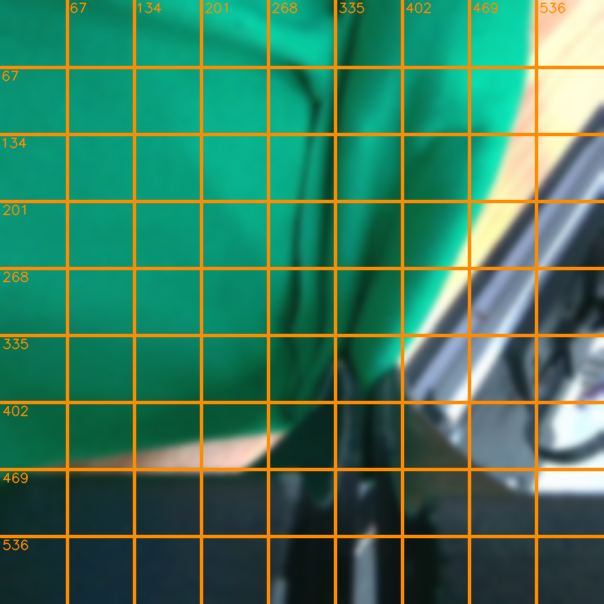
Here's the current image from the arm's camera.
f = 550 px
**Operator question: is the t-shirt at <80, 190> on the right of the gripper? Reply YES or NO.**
NO

